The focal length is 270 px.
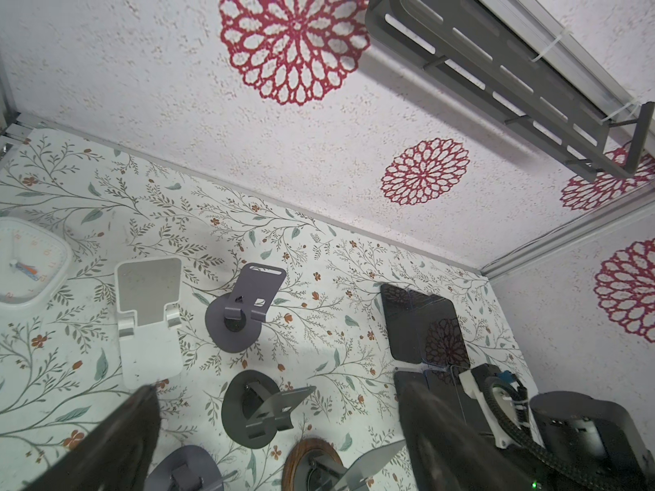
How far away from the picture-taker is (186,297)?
366 mm

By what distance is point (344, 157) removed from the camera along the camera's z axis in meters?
0.545

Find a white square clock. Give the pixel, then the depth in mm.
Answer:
[5, 260], 245 mm

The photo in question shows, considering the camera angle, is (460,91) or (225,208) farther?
(225,208)

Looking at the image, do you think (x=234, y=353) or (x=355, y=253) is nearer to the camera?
(x=234, y=353)

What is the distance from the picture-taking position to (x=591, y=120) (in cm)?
47.9

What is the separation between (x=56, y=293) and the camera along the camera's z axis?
0.284 metres

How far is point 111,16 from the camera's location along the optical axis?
31.0 cm

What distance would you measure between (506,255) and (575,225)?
6.30 inches

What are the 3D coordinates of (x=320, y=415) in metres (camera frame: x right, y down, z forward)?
(-0.013, 0.224, 0.391)

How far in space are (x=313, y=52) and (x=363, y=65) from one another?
7.7 centimetres

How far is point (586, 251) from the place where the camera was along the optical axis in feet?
2.512

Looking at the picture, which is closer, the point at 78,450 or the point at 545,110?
the point at 78,450

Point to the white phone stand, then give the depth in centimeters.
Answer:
[148,314], 28.2 centimeters

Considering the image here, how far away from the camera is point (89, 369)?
26.9 centimetres

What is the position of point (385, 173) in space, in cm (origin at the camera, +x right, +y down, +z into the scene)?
(11.5, -14.2, 59.4)

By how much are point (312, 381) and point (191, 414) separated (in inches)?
6.71

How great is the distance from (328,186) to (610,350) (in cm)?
70.9

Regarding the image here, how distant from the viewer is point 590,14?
1.332ft
